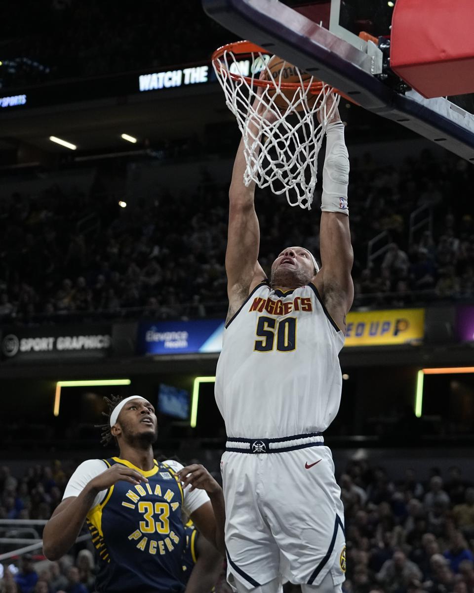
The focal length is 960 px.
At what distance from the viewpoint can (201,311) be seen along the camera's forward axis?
1867 cm

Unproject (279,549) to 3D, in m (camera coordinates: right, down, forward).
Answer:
(0.18, 1.06, 4.04)

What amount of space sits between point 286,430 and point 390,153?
1851 cm

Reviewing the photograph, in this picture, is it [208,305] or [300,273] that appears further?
[208,305]

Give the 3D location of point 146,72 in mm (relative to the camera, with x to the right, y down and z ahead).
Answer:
(-2138, -5313, 22812)

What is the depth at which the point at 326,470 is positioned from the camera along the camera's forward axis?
404 centimetres

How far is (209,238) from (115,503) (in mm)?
16795

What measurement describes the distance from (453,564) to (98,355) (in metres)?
10.7

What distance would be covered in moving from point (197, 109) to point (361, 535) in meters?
15.2

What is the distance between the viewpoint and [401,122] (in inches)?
171

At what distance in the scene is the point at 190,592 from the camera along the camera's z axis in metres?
4.67

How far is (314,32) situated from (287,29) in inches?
8.5

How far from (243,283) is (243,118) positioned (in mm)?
1021

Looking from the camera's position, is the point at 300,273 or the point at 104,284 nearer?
the point at 300,273

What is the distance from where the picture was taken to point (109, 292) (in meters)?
21.1

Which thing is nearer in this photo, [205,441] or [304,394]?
[304,394]

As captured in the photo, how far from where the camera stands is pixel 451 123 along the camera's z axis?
441 cm

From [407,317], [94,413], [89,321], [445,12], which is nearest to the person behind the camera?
[445,12]

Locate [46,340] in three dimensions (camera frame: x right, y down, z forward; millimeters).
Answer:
(-4115, 942, 20734)

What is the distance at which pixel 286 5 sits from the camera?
3.72 m

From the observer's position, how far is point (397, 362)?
61.4ft

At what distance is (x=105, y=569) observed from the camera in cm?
466

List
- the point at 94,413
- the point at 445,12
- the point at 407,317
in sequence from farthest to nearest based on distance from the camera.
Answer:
1. the point at 94,413
2. the point at 407,317
3. the point at 445,12
